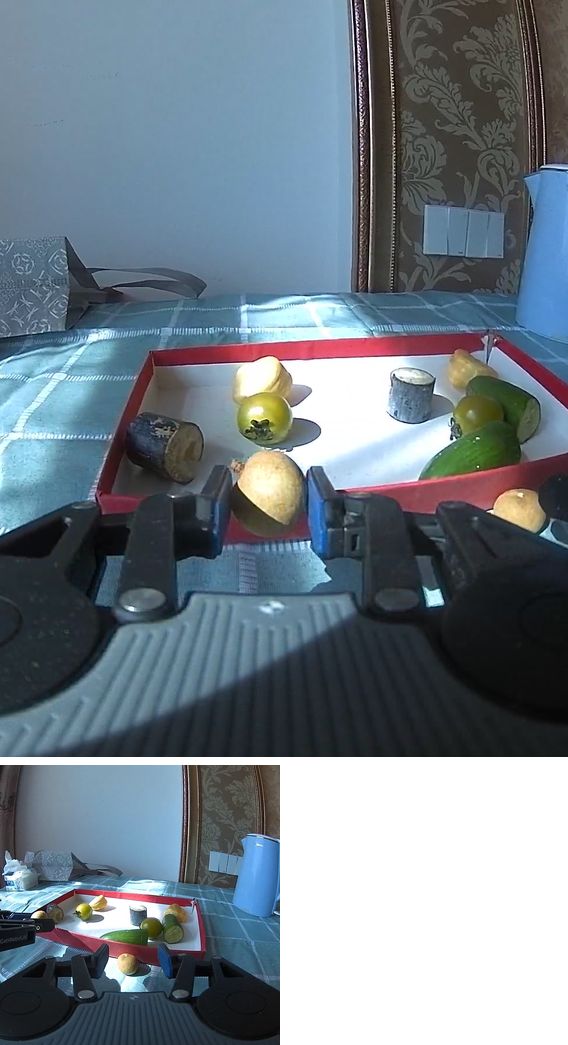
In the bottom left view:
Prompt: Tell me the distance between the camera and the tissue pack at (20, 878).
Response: 482 mm

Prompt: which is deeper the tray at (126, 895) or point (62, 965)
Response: The tray at (126, 895)

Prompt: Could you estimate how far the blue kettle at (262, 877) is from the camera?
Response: 351 mm

